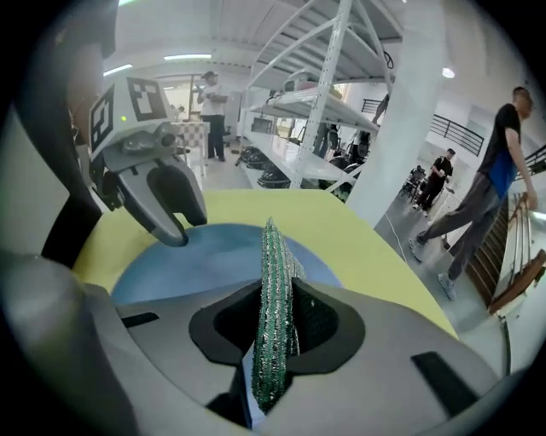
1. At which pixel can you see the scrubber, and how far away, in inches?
(270, 255), 4.2 in
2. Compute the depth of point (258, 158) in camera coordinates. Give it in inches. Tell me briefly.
Looking through the camera, point (258, 158) is about 69.4 in away.
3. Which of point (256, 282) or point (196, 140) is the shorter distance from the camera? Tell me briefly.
Weighing point (256, 282) against point (196, 140) for camera distance, the nearer is point (256, 282).
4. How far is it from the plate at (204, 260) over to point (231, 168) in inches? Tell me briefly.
A straight line from the plate at (204, 260) to point (231, 168) would be 93.5 in long.
